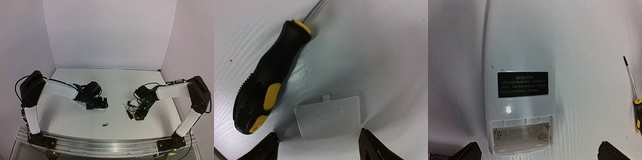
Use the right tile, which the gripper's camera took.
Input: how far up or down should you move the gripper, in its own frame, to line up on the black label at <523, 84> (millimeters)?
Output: Up: 43mm
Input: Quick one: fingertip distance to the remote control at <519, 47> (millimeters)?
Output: Approx. 78mm
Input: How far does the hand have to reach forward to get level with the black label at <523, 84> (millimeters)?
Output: Approx. 26mm
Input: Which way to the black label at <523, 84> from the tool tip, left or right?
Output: Left
